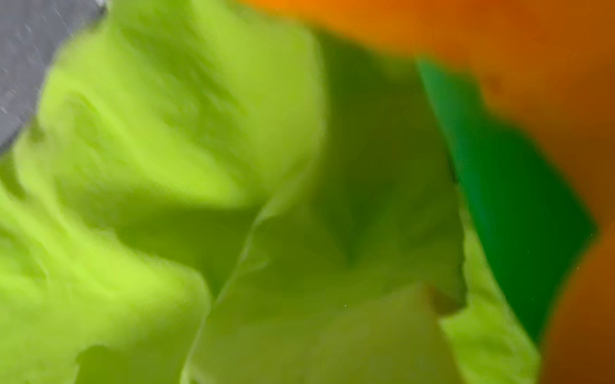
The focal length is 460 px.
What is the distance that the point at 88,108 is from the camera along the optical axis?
0.209m

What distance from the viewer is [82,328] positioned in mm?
230

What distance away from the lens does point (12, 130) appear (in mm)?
300

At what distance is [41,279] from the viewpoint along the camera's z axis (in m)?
0.237

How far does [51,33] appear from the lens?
0.896ft
